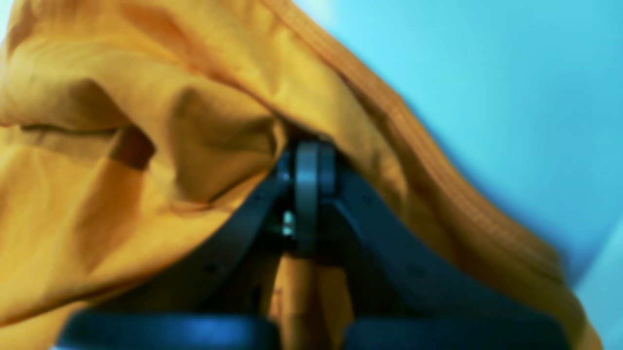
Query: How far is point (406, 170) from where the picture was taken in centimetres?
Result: ~10.8cm
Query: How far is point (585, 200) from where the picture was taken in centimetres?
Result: ~10.7cm
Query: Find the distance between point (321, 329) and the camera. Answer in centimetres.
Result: ~10.8cm
